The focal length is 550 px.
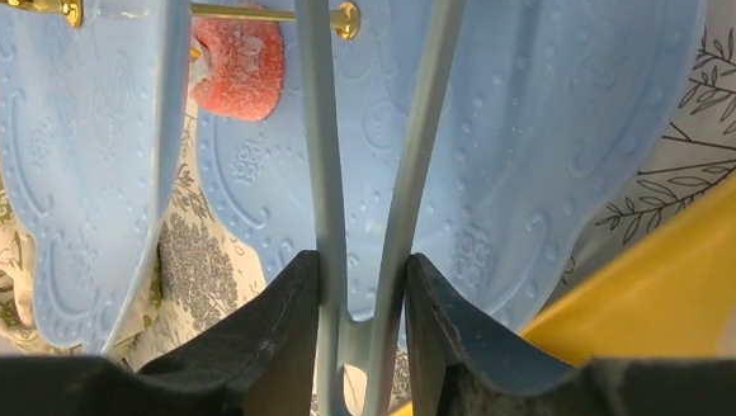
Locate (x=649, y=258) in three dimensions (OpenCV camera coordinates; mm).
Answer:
(70, 12, 136)

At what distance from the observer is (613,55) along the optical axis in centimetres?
13.4

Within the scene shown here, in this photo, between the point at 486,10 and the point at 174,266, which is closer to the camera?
the point at 486,10

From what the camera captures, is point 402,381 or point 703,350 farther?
point 402,381

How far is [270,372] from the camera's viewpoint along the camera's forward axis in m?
0.071

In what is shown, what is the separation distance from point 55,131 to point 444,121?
0.138 meters

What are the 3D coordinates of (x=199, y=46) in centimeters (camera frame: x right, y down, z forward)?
(-7.7, -7.4, 24.8)

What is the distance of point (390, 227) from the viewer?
0.136 meters

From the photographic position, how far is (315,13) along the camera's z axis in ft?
0.426

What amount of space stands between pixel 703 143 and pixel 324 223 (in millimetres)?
95

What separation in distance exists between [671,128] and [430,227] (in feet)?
0.279

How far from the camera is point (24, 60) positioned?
20.0 cm

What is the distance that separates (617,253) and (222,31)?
184mm

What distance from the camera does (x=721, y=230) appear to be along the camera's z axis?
12.7 centimetres

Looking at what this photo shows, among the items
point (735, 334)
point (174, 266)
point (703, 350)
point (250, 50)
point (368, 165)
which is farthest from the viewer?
point (174, 266)

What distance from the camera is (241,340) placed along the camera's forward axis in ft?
0.276

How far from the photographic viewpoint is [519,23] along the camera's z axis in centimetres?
16.1

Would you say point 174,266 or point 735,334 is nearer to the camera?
point 735,334

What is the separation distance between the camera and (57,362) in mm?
34

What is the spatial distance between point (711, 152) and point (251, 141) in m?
0.212

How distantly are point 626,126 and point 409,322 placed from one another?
69 millimetres

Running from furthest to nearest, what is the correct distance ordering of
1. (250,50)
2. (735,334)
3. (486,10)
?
(250,50)
(486,10)
(735,334)

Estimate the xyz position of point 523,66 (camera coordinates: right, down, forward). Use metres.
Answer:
(0.046, -0.042, 0.162)
